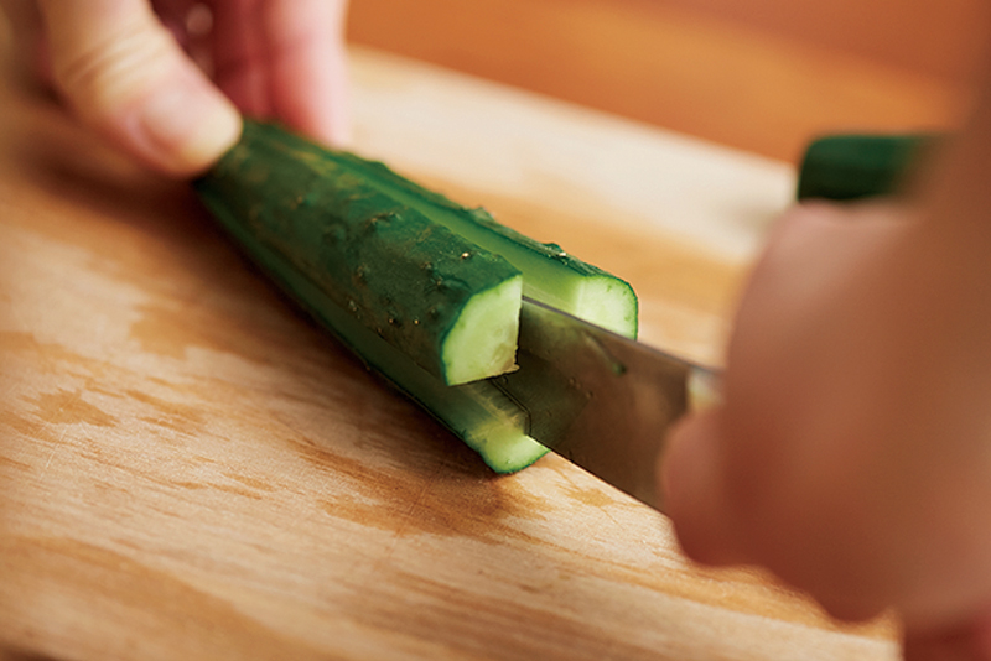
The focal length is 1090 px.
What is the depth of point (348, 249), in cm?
18.4
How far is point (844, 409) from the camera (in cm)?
11.2
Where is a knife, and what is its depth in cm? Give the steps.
Position in the image: (601, 396)
Edges: (519, 339), (663, 441)
Size in pixels = √((663 − 519)² + (441 − 339)²) = 176 px
Actual size ≈ 2.5 cm
Distance = focal length × actual size ÷ size in pixels = 1090 × 2.5 ÷ 176 = 15.5 cm
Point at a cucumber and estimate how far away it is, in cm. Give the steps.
Position in the image: (405, 277)
Edges: (219, 162), (632, 333)
Size in pixels = √((632 − 219)² + (333 − 162)²) = 447 px
Actual size ≈ 7.3 cm
Distance = focal length × actual size ÷ size in pixels = 1090 × 7.3 ÷ 447 = 17.8 cm
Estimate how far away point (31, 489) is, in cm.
15.8
